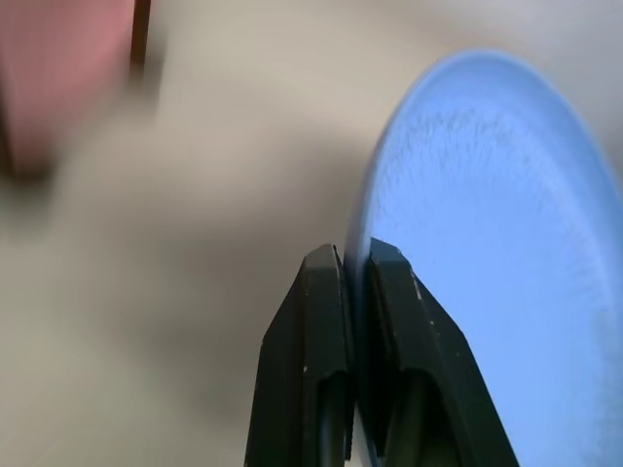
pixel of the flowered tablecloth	can't see any flowered tablecloth
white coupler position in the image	not found
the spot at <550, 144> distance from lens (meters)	0.185
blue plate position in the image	<476, 253>
